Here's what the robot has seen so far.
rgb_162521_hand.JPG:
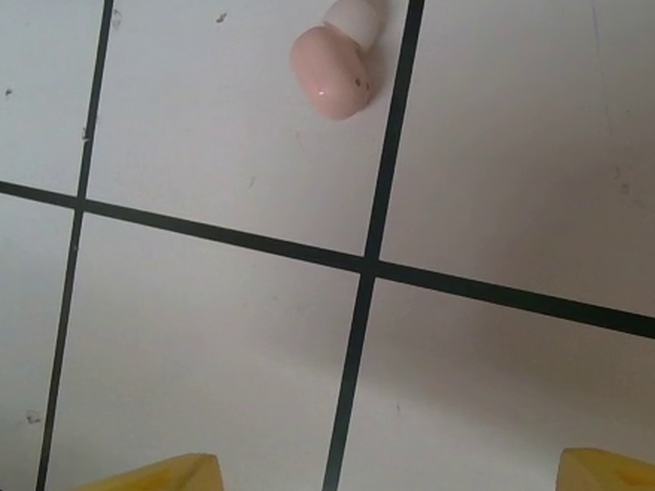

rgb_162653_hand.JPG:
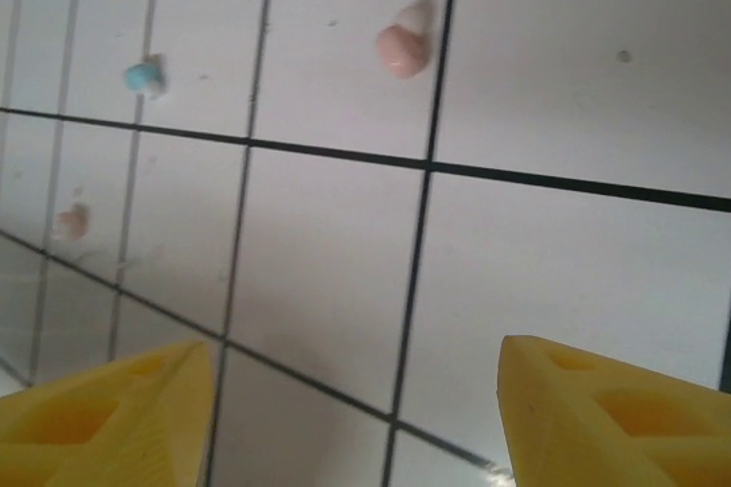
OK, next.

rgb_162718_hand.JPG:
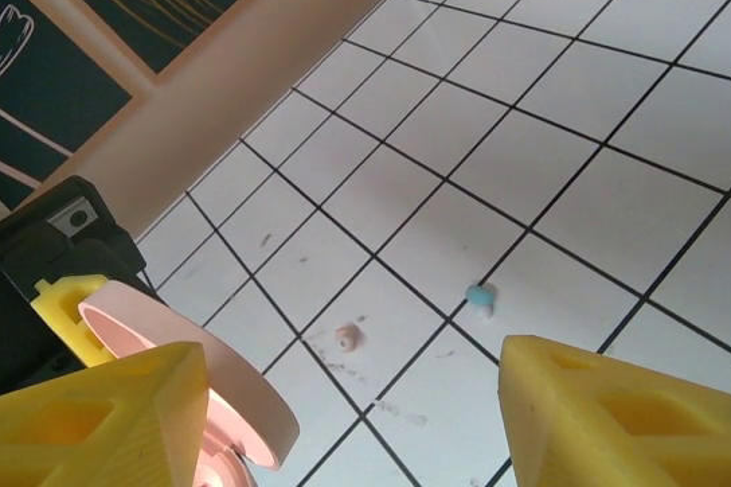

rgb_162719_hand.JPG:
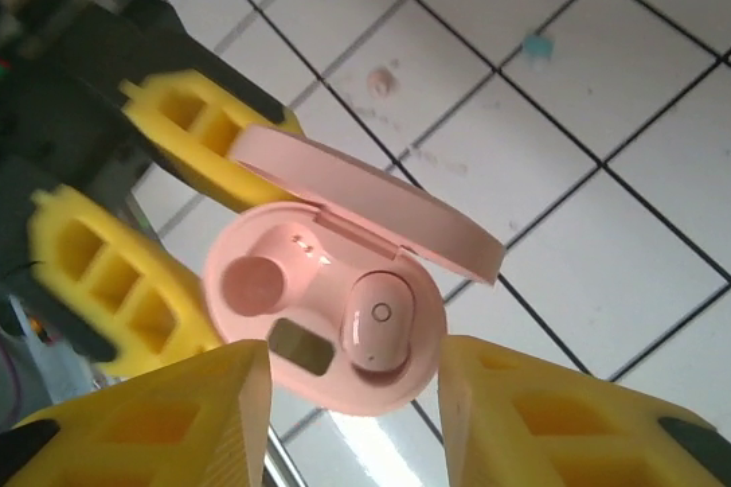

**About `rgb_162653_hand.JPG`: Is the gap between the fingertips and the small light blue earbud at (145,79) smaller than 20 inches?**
yes

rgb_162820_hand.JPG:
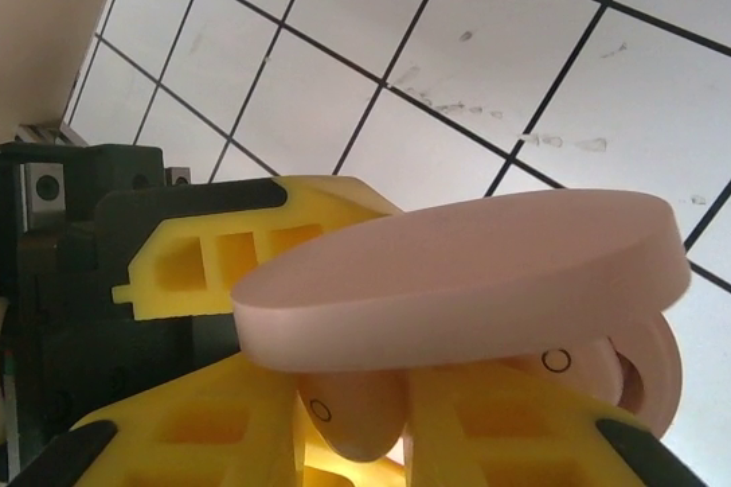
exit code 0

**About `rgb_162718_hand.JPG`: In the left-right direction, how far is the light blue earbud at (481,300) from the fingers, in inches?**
4.1 inches right

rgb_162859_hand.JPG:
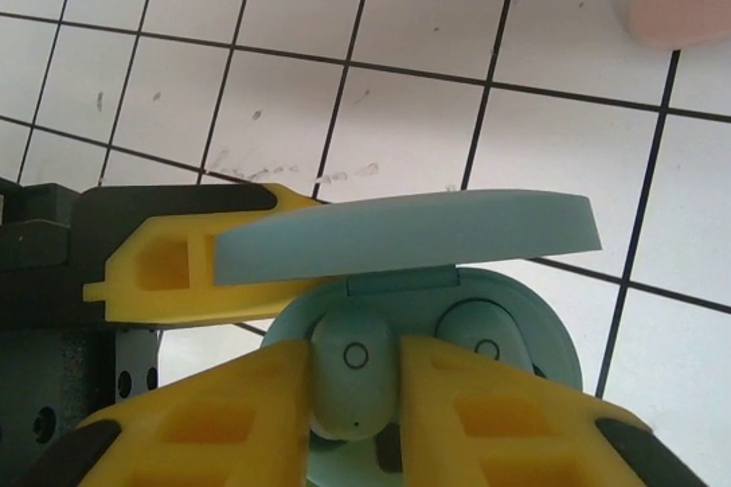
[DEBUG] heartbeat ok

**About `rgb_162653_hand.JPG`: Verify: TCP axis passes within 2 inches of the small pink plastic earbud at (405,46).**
yes

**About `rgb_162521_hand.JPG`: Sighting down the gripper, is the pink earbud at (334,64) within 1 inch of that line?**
no

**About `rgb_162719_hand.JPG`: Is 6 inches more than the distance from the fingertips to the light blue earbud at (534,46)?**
no

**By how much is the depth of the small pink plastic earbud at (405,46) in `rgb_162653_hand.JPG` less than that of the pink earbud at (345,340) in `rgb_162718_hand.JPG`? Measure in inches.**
10.1 inches

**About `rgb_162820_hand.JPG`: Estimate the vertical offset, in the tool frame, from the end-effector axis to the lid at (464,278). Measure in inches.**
1.5 inches up

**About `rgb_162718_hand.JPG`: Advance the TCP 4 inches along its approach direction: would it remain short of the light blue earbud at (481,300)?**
yes

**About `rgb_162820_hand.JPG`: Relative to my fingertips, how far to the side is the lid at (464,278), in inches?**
0.4 inches right

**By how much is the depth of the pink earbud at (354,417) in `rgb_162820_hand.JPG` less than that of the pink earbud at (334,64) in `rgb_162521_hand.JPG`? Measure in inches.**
1.7 inches

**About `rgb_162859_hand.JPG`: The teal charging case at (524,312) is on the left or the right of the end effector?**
right

